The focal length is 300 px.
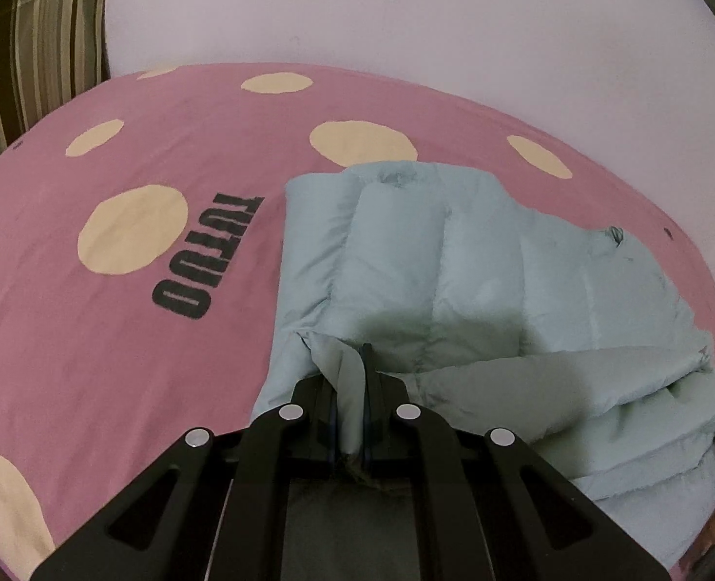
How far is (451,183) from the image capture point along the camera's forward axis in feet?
0.698

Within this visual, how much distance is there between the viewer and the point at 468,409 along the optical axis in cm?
11.5

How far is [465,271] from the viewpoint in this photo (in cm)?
15.0

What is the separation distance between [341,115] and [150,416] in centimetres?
33.9

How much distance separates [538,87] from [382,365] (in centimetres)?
56.2

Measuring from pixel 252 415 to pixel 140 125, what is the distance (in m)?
0.393

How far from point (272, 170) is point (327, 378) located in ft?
0.653

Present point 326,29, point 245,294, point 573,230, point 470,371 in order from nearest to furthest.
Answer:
point 470,371, point 245,294, point 573,230, point 326,29

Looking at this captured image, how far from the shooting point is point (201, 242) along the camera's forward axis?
18.3 centimetres

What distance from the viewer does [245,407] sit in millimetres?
130

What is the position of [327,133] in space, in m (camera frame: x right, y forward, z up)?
(-0.030, 0.280, 0.161)

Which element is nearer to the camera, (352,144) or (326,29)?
(352,144)

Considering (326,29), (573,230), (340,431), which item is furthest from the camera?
(326,29)

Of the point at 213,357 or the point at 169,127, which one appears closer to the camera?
the point at 213,357

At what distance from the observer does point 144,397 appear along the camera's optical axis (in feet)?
0.391

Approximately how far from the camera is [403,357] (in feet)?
0.412

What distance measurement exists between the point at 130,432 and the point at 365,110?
0.385 meters

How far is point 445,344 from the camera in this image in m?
0.131

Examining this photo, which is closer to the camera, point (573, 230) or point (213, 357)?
point (213, 357)

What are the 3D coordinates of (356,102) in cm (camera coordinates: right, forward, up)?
(-0.1, 33.8, 24.3)

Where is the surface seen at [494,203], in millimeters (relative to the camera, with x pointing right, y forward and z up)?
(104, 205, 65)

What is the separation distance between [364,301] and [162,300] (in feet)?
0.401

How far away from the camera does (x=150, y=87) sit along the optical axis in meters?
0.368
